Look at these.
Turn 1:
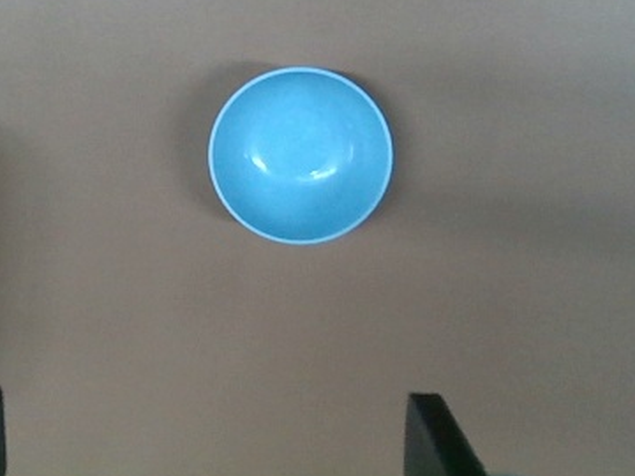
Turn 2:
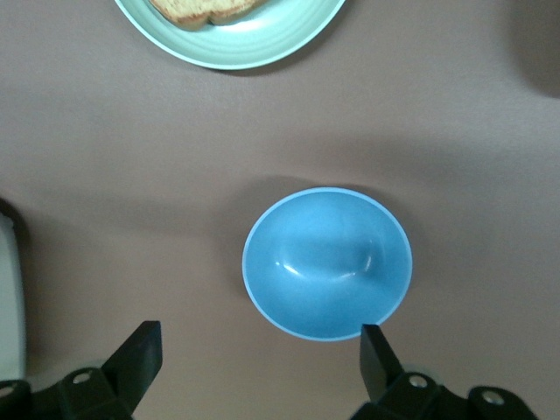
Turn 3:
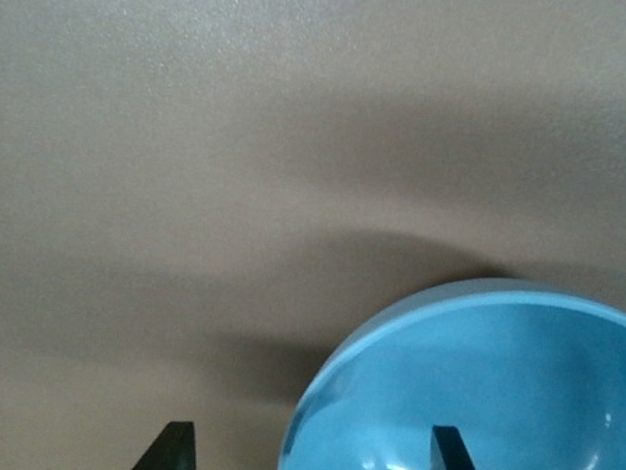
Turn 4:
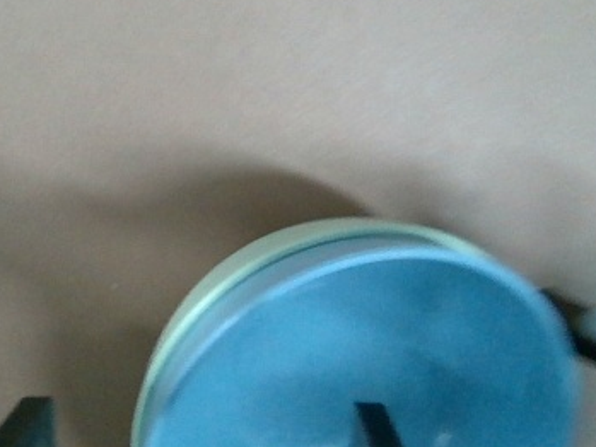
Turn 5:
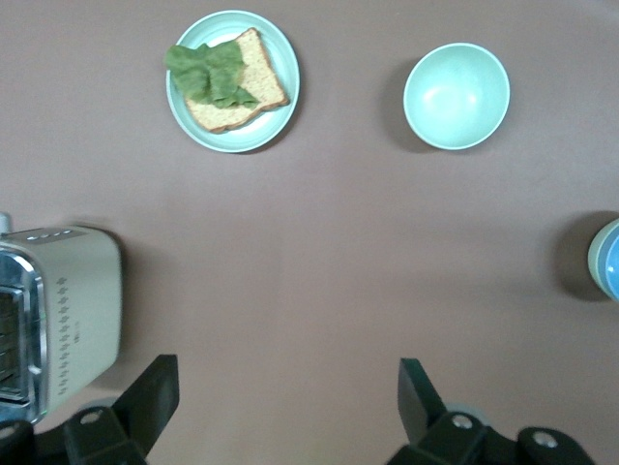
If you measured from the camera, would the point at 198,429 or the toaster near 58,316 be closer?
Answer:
The toaster near 58,316.
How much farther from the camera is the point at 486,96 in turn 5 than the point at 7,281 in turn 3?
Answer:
0.30 metres.
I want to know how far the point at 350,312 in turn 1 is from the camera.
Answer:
0.61 metres.
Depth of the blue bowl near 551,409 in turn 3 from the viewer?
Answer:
0.20 metres.
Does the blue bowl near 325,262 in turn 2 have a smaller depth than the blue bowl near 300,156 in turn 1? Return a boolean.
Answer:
True
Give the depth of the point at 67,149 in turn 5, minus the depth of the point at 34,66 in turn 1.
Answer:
0.09 metres.
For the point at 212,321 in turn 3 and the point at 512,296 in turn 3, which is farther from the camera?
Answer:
The point at 212,321 in turn 3.
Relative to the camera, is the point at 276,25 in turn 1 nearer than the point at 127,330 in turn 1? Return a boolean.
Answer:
True
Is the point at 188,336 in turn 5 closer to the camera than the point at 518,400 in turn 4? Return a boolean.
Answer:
False
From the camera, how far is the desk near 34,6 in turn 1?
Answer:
0.51 metres.
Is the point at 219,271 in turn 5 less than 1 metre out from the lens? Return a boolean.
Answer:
True
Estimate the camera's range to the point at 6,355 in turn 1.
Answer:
0.61 metres.
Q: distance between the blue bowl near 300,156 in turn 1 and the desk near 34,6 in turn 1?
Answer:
0.24 metres.
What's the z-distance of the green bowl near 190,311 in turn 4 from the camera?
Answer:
0.17 metres.
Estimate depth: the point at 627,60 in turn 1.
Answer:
0.54 metres.
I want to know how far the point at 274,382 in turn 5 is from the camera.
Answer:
0.64 metres.
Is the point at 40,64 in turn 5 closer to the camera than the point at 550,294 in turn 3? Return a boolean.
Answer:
False
